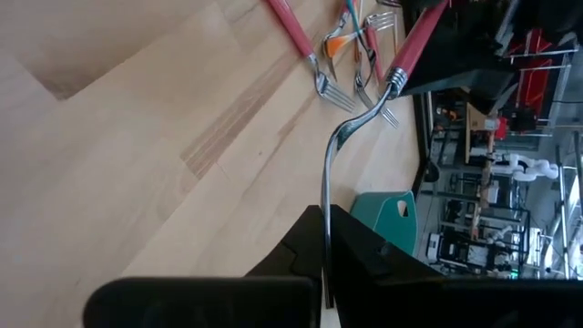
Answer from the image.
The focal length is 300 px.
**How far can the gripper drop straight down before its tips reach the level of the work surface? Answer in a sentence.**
The tool tip's height over the work surface is 12.4 cm.

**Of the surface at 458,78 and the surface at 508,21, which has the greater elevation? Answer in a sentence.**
The one that's higher is the surface at 508,21.

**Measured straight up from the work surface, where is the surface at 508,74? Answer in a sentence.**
Measured up from the work surface, the surface at 508,74 is at 18.1 cm.

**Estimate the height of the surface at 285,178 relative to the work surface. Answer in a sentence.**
Relative to the work surface, the height of the surface at 285,178 is 0.0 cm.

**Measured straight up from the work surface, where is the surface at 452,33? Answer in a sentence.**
The surface at 452,33 is 14.7 cm above the work surface.

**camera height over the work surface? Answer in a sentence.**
The camera is 17.4 cm above the work surface.

